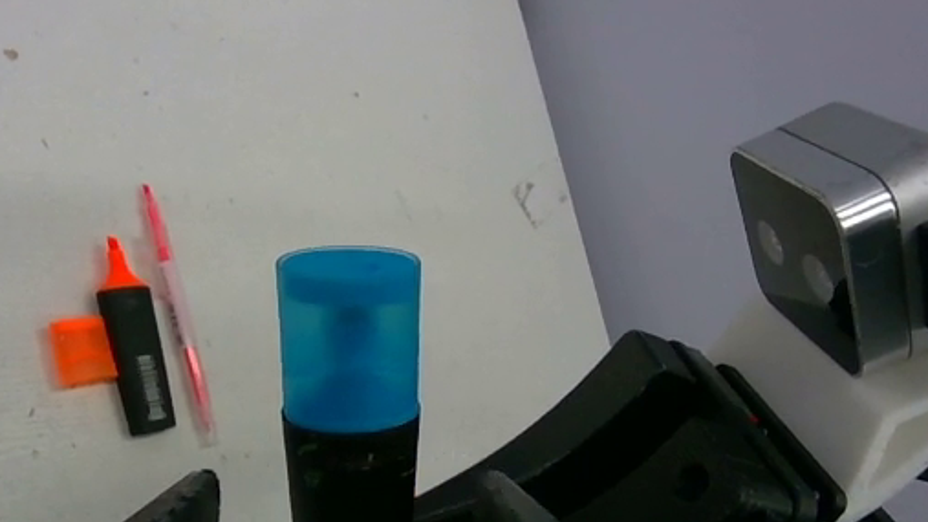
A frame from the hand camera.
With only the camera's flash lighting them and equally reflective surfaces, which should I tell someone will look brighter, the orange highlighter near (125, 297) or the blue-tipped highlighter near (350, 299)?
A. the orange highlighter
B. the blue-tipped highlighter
B.
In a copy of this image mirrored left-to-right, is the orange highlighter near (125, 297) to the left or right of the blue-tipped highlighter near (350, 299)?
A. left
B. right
B.
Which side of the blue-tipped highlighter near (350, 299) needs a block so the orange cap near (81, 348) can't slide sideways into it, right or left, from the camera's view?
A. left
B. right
A.
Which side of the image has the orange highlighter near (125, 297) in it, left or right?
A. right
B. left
B.
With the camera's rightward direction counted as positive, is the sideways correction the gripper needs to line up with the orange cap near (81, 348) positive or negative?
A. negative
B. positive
A.
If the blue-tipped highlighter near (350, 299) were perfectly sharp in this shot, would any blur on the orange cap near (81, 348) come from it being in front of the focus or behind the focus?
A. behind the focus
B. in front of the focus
A.
